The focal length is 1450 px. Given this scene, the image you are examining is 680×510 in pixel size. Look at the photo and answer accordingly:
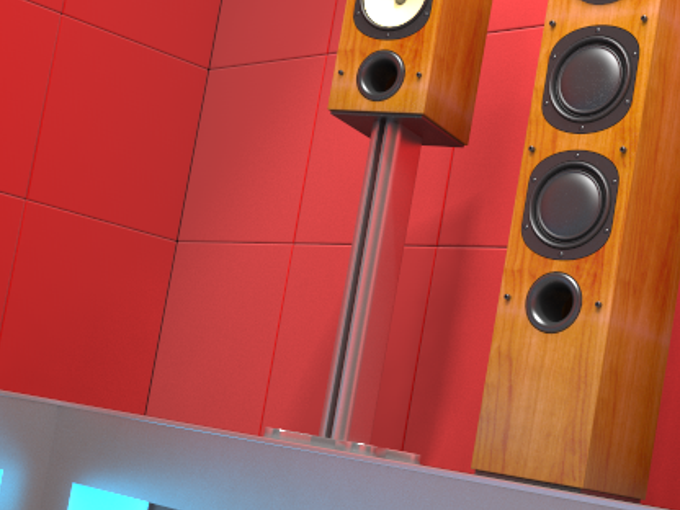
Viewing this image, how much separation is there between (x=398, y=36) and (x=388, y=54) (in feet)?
0.13

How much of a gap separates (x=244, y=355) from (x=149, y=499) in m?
1.16

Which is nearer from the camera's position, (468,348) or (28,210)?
(468,348)

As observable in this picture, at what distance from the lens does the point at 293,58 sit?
3.87 m

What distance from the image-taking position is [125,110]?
3941 mm

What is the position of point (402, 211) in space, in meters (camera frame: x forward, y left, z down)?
(2.84, -0.12, -0.08)

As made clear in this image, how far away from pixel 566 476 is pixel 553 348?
205 mm

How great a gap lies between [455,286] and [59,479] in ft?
3.26

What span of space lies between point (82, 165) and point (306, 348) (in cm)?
81

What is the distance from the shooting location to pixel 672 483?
2.75m

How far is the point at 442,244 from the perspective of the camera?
3.32 meters

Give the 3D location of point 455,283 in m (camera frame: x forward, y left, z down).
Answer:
(3.27, -0.26, 0.06)

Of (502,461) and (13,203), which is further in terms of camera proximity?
(13,203)

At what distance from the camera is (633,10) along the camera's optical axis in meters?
2.38

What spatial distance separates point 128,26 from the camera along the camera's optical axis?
12.9 feet

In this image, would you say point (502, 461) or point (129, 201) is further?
point (129, 201)

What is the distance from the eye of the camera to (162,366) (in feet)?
13.1

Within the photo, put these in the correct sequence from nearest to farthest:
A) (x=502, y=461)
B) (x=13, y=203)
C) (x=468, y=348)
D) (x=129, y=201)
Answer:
(x=502, y=461) → (x=468, y=348) → (x=13, y=203) → (x=129, y=201)

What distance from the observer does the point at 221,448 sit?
249 centimetres

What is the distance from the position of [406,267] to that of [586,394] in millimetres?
1149

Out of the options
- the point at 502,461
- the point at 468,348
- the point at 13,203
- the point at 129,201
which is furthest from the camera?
the point at 129,201

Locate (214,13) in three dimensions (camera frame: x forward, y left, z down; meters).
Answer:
(4.14, 0.36, -0.68)

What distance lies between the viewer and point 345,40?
282 cm
